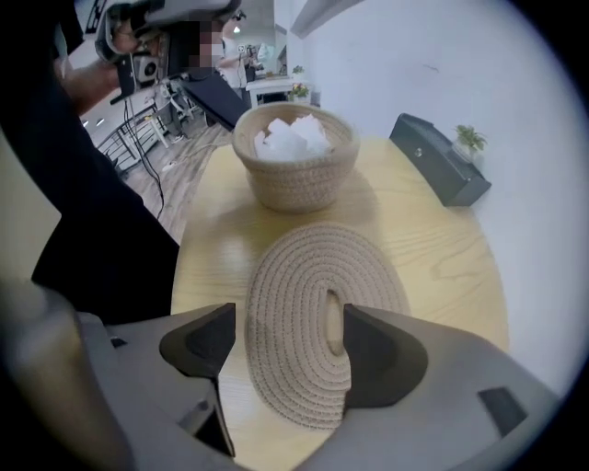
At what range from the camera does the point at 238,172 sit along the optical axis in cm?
23.7

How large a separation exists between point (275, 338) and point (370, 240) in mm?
153

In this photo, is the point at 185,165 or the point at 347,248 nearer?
the point at 347,248

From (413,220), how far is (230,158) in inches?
14.04

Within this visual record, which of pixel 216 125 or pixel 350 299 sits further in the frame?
pixel 216 125

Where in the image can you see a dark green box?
[440, 169]

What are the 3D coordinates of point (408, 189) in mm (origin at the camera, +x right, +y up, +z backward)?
(207, 84, -203)

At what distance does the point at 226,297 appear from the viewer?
0.463ft

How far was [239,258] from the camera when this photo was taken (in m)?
0.162

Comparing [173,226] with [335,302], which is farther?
[173,226]

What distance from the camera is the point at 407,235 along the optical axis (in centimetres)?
16.3

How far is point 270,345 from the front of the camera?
0.374 feet

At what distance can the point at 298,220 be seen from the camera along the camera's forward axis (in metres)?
0.184

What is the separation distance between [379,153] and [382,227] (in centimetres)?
20.8

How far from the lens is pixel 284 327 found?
0.122 m

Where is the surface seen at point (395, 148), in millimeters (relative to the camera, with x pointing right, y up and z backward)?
(258, 222, -272)

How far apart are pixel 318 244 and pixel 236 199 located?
14.4 cm

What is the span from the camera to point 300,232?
163 millimetres

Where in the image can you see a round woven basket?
(295,175)
